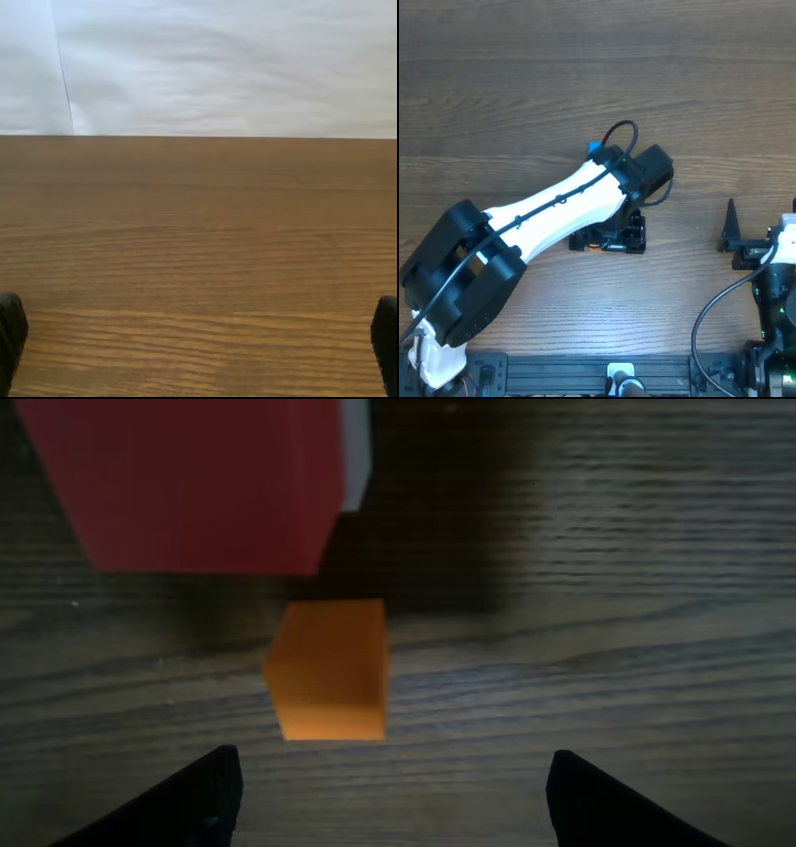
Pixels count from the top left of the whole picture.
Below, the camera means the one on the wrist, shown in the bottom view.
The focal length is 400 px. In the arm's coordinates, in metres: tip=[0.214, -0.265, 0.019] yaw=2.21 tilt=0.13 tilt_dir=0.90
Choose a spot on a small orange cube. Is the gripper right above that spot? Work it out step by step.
Small orange cube: pixel (329, 670)
Where the gripper would land: (393, 680)
Offset right in the picture: about -0.013 m
Offset up in the picture: about 0.026 m
Picture right, in the arm's axes = (cos(yaw), sin(yaw)) = (cos(2.21), sin(2.21)) = (-0.597, 0.803)
Picture up, in the arm's axes = (-sin(yaw), cos(yaw)) = (-0.803, -0.597)
Move = offset right * picture right + offset up * picture up = -0.013 * (-0.597, 0.803) + 0.026 * (-0.803, -0.597) = (-0.013, -0.026) m
New position = tip + move = (0.214, -0.265) + (-0.013, -0.026) = (0.201, -0.291) m
Length of the move = sqrt((-0.013)^2 + (-0.026)^2) = 0.029 m
Lined up (within 0.02 m)? 0.029 >= 0.02, so no
